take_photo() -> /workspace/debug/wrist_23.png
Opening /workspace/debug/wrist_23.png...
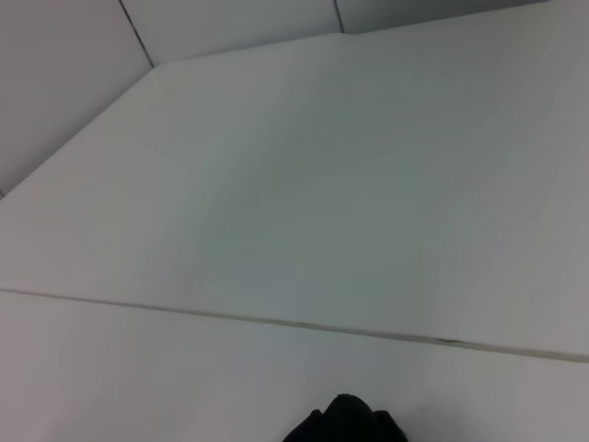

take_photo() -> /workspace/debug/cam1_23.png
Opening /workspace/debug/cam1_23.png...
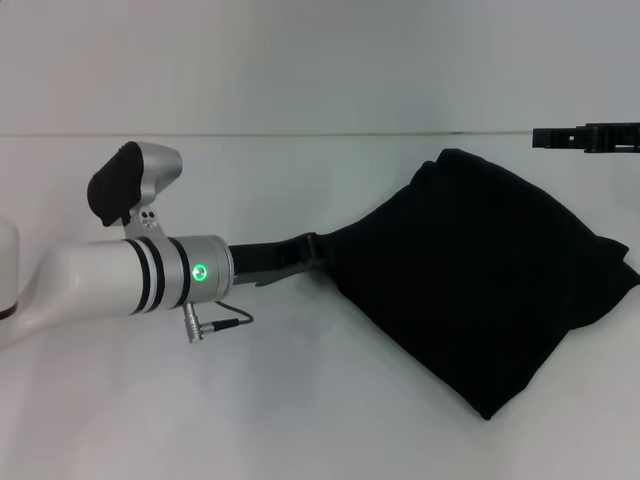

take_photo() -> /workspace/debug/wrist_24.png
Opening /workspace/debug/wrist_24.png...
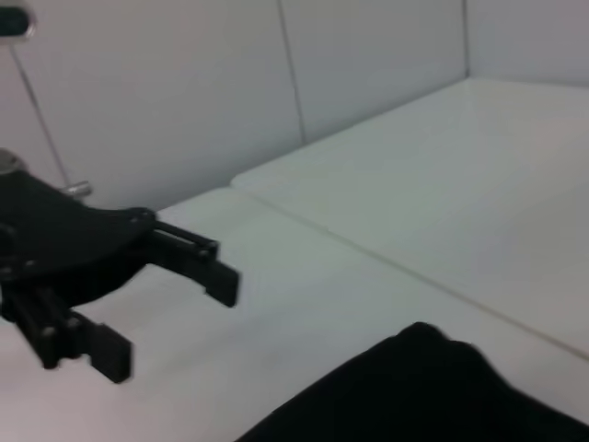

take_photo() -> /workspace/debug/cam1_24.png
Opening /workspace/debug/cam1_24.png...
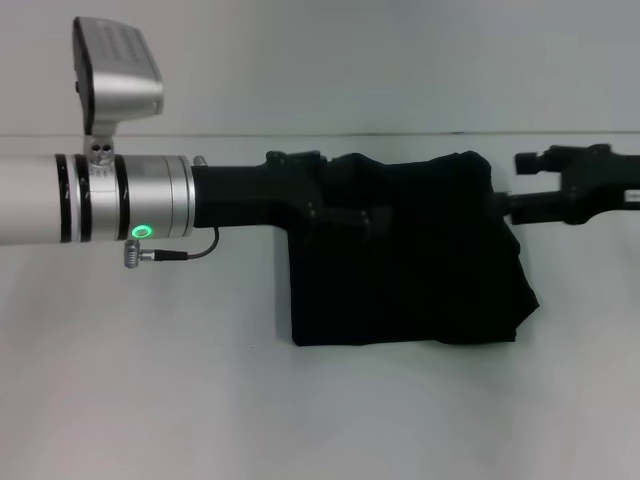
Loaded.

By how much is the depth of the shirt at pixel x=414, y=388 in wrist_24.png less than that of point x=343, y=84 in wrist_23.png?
15.0 inches
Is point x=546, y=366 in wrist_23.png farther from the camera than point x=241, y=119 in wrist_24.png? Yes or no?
No
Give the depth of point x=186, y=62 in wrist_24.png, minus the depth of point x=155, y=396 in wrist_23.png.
15.7 inches
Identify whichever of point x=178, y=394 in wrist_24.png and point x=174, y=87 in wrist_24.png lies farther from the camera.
Point x=174, y=87 in wrist_24.png
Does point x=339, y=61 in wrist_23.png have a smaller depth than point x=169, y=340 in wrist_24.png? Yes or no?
No
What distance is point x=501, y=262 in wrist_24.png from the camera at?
21.8 inches
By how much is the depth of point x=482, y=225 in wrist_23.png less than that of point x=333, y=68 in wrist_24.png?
19.7 inches
